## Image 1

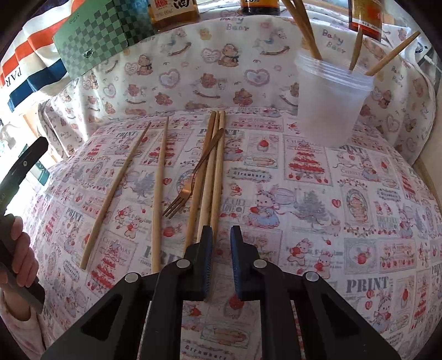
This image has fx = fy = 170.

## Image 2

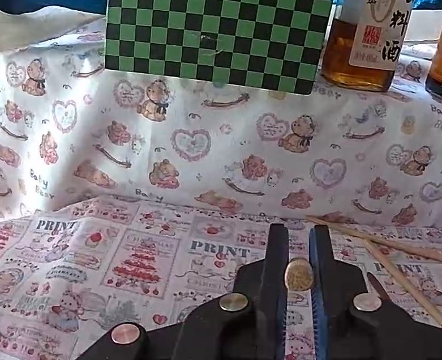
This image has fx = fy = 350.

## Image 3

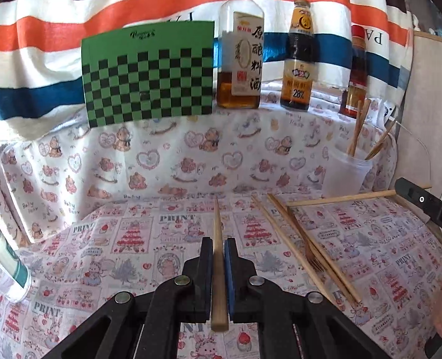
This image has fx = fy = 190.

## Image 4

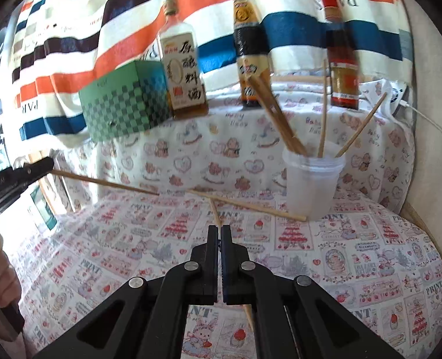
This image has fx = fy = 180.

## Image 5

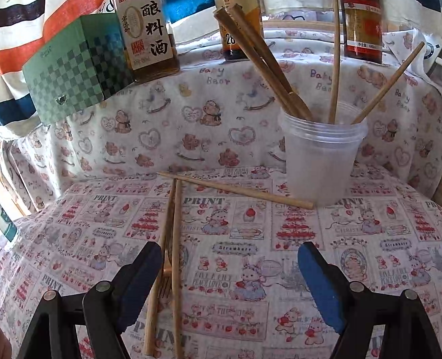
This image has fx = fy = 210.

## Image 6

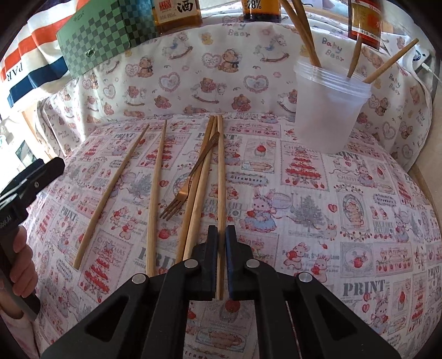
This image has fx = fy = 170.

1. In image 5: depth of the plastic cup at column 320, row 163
about 7.3 inches
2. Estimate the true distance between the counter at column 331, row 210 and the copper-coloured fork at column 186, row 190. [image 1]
about 5.6 inches
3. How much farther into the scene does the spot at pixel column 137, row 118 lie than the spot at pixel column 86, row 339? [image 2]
about 3.6 inches
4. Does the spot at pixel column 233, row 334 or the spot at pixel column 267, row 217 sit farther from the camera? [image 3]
the spot at pixel column 267, row 217
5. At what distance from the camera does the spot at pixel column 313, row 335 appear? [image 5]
about 4.4 inches
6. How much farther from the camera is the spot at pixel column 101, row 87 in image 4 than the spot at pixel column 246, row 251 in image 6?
6.3 inches
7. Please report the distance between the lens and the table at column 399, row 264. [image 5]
about 5.2 inches
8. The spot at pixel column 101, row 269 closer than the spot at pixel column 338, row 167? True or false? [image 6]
true
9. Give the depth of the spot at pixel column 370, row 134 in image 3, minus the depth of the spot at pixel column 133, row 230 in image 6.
8.1 inches
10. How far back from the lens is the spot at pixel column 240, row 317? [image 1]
about 3.8 inches
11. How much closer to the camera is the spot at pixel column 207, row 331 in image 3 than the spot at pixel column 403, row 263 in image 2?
6.9 inches
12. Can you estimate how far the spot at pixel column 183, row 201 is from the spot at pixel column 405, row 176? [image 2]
about 9.1 inches
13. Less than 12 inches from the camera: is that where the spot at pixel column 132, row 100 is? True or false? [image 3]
true
